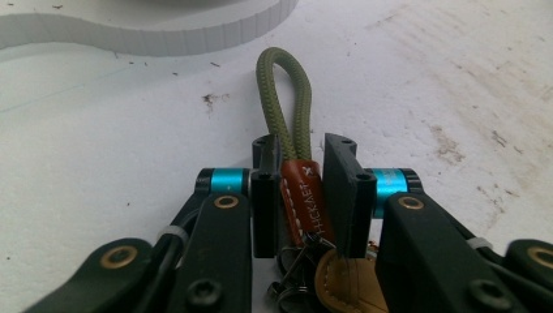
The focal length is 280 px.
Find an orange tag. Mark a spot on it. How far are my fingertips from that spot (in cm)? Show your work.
Where the fingertips would meet: pixel (300, 175), depth ≈ 11.4 cm
Orange tag: pixel (300, 183), depth ≈ 9.7 cm
Forward = object depth - fingertip depth = 9.7 - 11.4 = -1.7 cm
Right of the fingertips ≈ -0.1 cm
Down from the fingertips ≈ 0.2 cm
Total distance = √(forward² + right² + down²) = √((-1.7)² + (-0.1)² + 0.2²) = 1.7 cm
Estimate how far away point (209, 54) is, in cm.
15.6
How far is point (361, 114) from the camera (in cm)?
14.4
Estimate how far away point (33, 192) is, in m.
0.107
